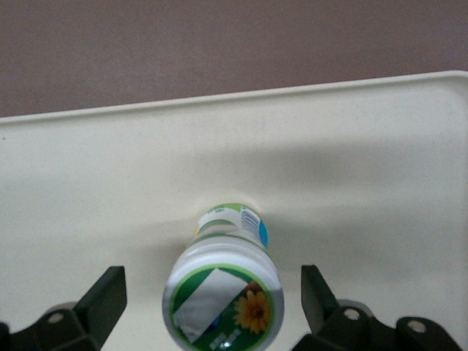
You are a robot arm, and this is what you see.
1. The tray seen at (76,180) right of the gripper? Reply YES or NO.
NO.
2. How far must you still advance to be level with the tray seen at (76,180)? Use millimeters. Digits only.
63
